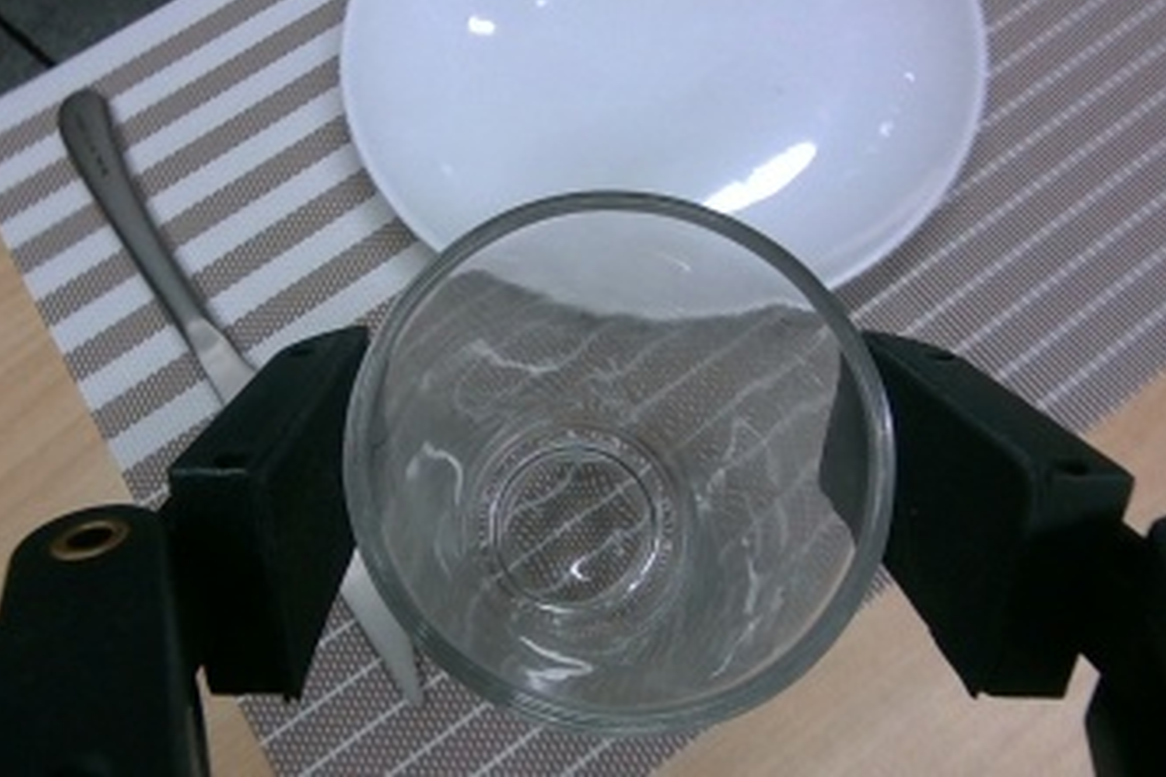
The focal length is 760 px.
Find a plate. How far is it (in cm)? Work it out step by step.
Pixel: (744, 75)
Edges: (348, 112), (978, 112)
Apparent size = 978 − 348 = 630 px
Physical size ≈ 19.4 cm
Depth = focal length × physical size / apparent size = 760 × 19.4 / 630 = 23.4 cm
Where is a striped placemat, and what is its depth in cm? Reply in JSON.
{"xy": [1097, 243], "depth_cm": 22.9}
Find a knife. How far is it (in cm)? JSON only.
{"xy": [89, 131], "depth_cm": 25.9}
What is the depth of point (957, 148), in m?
0.224
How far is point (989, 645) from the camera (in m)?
0.078
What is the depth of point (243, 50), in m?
0.272
